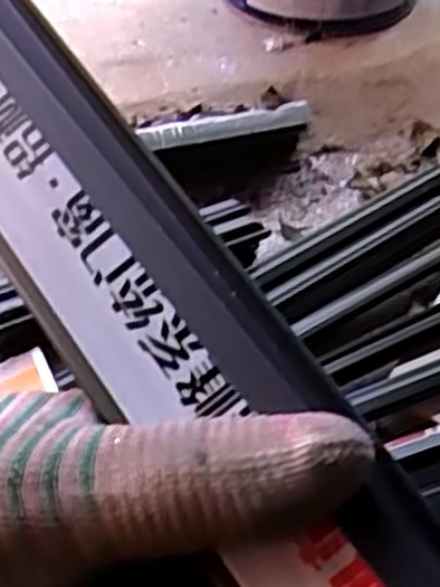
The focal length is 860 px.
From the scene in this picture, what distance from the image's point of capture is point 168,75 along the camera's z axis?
1036mm

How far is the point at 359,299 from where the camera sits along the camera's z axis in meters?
0.892

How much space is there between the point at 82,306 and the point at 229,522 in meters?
0.075

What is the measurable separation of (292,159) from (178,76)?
0.569 ft

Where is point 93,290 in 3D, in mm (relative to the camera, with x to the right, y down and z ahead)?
(-33, -1, 224)

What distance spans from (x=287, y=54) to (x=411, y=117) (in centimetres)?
17.0

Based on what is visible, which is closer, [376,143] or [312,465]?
[312,465]

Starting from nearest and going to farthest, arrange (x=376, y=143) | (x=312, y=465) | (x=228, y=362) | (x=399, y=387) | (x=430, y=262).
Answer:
(x=312, y=465) → (x=228, y=362) → (x=399, y=387) → (x=430, y=262) → (x=376, y=143)

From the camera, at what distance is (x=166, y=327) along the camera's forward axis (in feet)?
0.698

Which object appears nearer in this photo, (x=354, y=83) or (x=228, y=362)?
(x=228, y=362)

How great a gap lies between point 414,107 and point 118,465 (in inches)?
37.82

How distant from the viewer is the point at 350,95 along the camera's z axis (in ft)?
3.444

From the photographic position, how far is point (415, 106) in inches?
42.04

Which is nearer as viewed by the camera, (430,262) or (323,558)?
(323,558)

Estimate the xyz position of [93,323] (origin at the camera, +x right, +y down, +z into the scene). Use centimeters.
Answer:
(-3.3, 0.8, 22.0)

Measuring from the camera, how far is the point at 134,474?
6.98 inches

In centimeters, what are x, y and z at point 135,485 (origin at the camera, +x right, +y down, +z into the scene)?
(-1.8, 4.0, 17.7)

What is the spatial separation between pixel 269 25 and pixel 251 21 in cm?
2.6

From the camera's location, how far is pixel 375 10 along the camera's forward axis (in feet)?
3.625

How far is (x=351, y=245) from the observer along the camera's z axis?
0.942 m

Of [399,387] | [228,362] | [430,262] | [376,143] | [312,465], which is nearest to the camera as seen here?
[312,465]

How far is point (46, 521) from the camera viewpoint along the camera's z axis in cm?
17.8

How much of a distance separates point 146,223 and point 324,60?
2.931 feet
